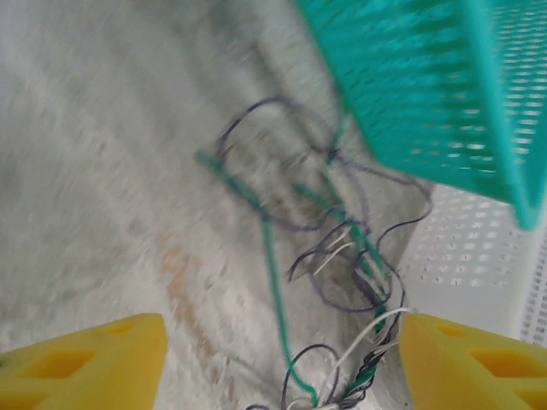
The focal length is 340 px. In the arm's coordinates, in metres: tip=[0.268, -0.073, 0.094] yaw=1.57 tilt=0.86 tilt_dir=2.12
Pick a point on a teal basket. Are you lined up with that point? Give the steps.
Teal basket: pixel (441, 79)
Going straight down, the gripper lands at: (156, 278)
Offset right in the picture: about 0.101 m
Offset up in the picture: about 0.091 m
Picture right, in the arm's axes = (cos(yaw), sin(yaw)) = (cos(1.57), sin(1.57)) = (0.001, 1.000)
Picture up, in the arm's axes = (-sin(yaw), cos(yaw)) = (-1.000, 0.001)
Move = offset right * picture right + offset up * picture up = 0.101 * (0.001, 1.000) + 0.091 * (-1.000, 0.001) = (-0.091, 0.101) m
Goal = tip + move = (0.268, -0.073) + (-0.091, 0.101) = (0.177, 0.028) m
Distance to move = sqrt((-0.091)^2 + 0.101^2) = 0.136 m
Lined up (within 0.02 m)? 0.136 >= 0.02, so no
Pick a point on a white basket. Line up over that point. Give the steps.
White basket: pixel (473, 271)
Going straight down, the gripper lands at: (156, 278)
Offset right in the picture: about 0.183 m
Offset up in the picture: about -0.015 m (measured in the arm's xy plane; from this camera angle, the point appears above the landing spot)
Picture right, in the arm's axes = (cos(yaw), sin(yaw)) = (cos(1.57), sin(1.57)) = (0.001, 1.000)
Picture up, in the arm's axes = (-sin(yaw), cos(yaw)) = (-1.000, 0.001)
Move = offset right * picture right + offset up * picture up = 0.183 * (0.001, 1.000) + (-0.015) * (-1.000, 0.001) = (0.015, 0.183) m
Goal = tip + move = (0.268, -0.073) + (0.015, 0.183) = (0.283, 0.110) m
Distance to move = sqrt(0.015^2 + 0.183^2) = 0.184 m
Lined up already (within 0.02 m)? 0.184 >= 0.02, so no
